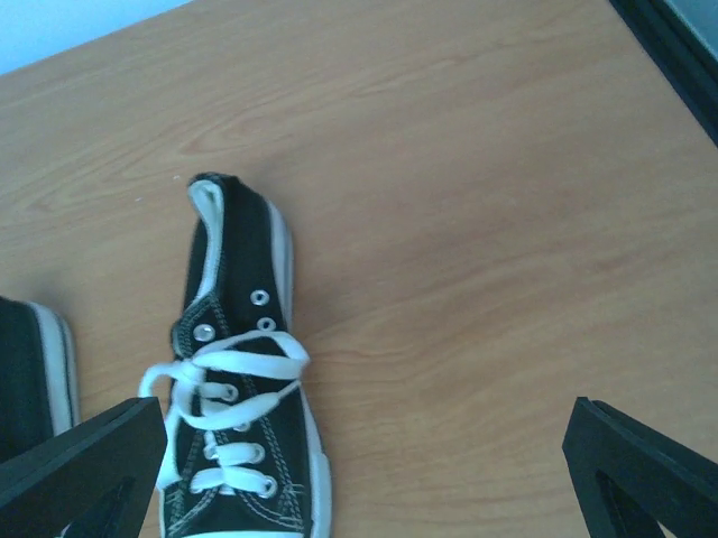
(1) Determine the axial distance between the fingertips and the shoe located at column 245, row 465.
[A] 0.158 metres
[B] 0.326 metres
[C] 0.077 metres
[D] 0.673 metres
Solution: [C] 0.077 metres
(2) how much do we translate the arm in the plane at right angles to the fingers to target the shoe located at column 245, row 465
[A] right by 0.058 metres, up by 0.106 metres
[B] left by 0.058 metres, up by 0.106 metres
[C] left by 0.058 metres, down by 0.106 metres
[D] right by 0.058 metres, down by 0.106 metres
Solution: [C] left by 0.058 metres, down by 0.106 metres
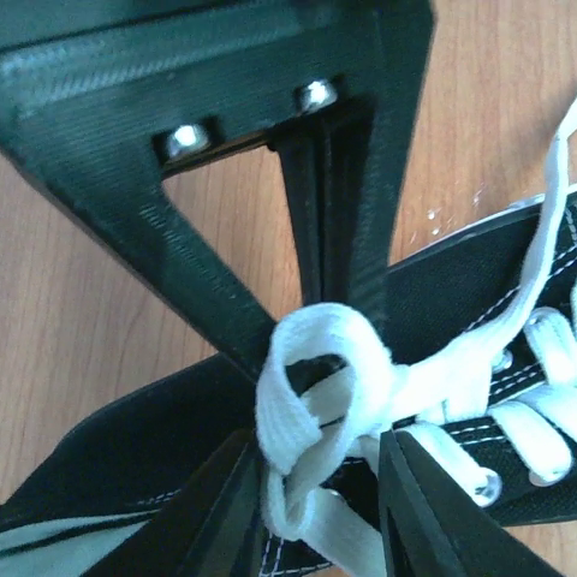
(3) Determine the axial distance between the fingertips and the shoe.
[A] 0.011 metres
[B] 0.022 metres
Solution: [B] 0.022 metres
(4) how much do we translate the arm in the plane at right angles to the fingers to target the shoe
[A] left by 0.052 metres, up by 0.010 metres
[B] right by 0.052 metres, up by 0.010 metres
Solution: [B] right by 0.052 metres, up by 0.010 metres
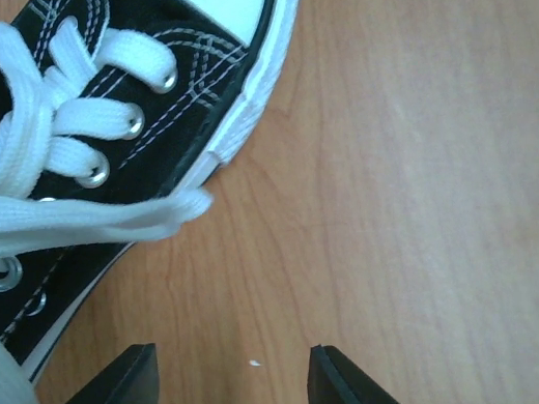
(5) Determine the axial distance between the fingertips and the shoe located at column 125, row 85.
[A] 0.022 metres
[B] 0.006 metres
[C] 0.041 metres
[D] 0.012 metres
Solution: [C] 0.041 metres
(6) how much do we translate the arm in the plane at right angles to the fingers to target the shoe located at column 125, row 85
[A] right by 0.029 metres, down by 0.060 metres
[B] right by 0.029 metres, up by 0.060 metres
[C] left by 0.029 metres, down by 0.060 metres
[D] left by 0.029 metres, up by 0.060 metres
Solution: [D] left by 0.029 metres, up by 0.060 metres
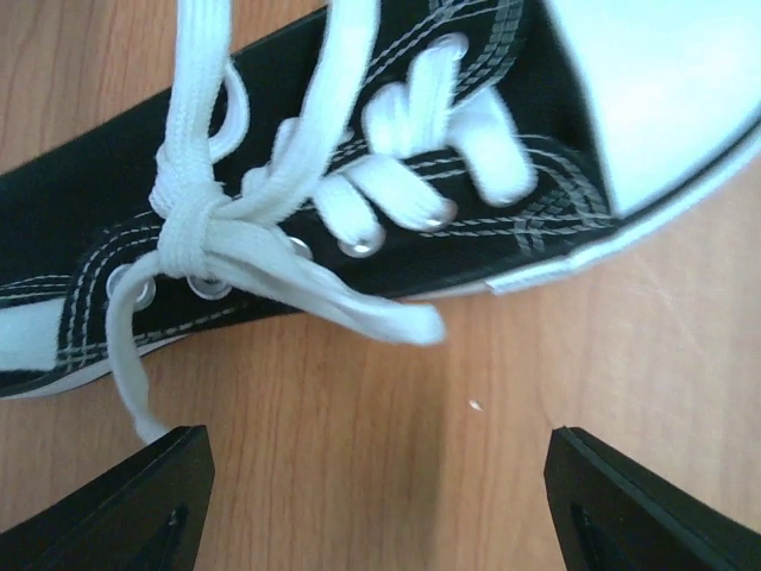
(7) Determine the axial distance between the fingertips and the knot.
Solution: 0.010 metres
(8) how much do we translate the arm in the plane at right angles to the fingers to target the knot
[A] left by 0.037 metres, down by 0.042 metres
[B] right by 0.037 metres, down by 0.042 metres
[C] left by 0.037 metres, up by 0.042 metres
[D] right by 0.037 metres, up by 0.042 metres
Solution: [C] left by 0.037 metres, up by 0.042 metres
